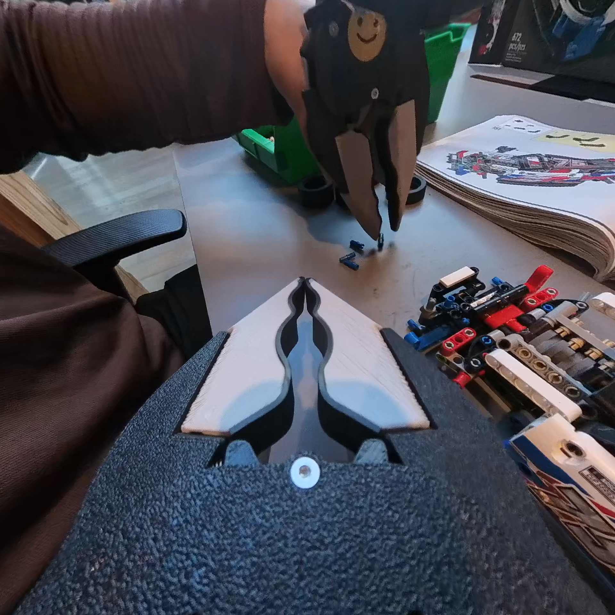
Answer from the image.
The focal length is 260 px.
Tell me if the point at (220, 420) is beyond 12 centimeters from the camera. (yes/no)
Answer: No.
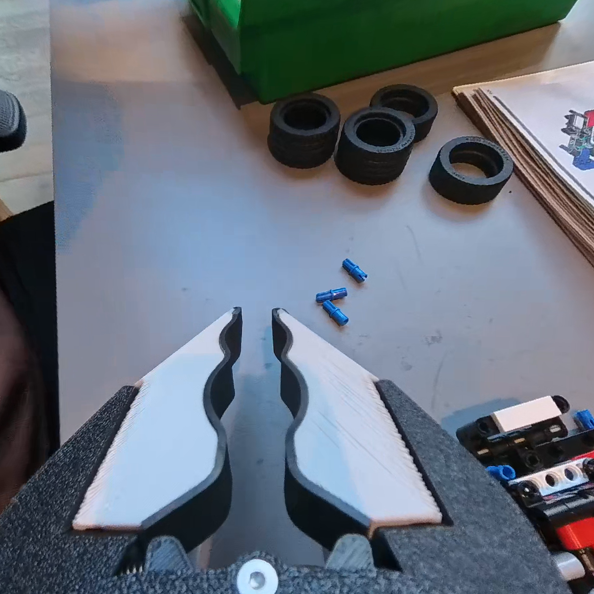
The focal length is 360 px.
Tell me if the point at (255, 473) is beyond 8 centimeters from the camera. (yes/no)
Answer: Yes.
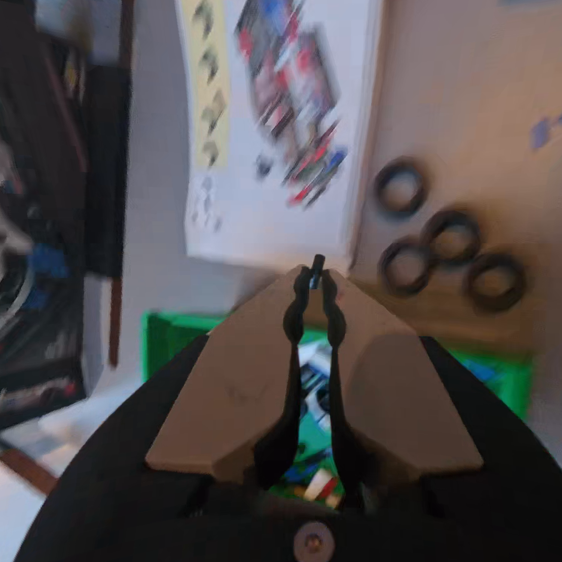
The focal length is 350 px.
Tell me if the point at (480, 155) is beyond 61 centimeters from the camera. (yes/no)
Answer: No.
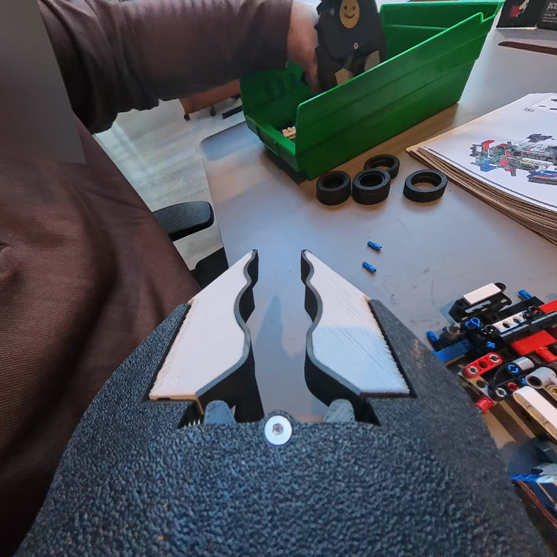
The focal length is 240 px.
Tell me if the point at (528, 485) is beyond 5 centimeters from the camera. (yes/no)
Answer: Yes.
